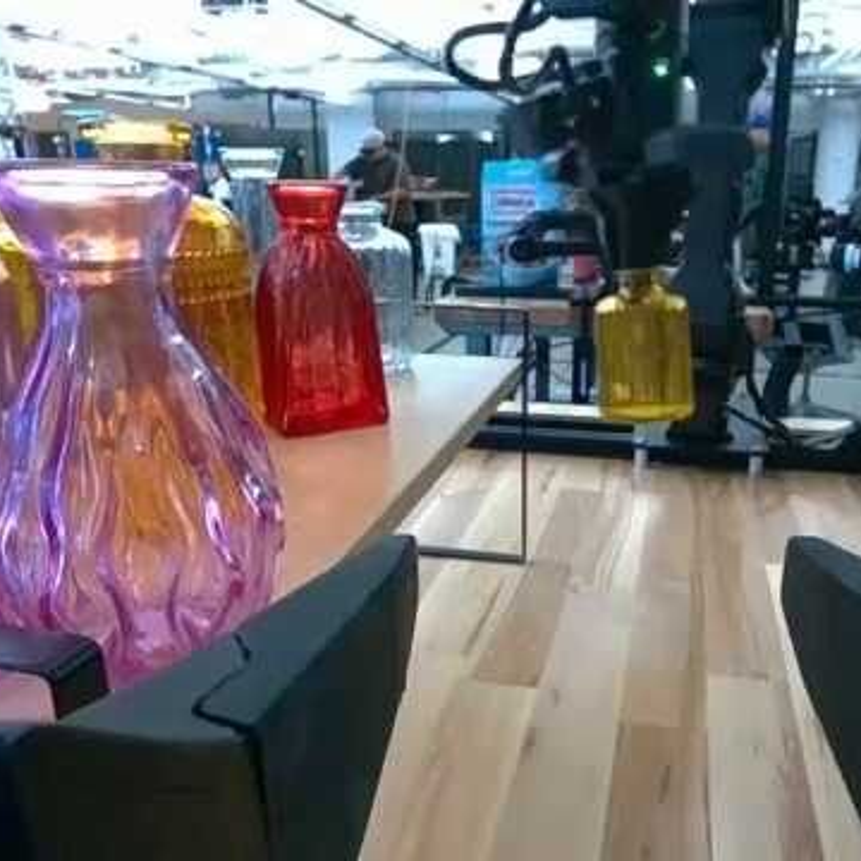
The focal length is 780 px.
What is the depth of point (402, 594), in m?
0.096
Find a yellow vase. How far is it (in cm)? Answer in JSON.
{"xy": [639, 314], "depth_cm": 48.7}
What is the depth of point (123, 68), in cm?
483.5
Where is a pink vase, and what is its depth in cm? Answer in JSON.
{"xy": [130, 498], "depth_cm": 15.2}
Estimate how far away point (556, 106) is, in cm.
45.2
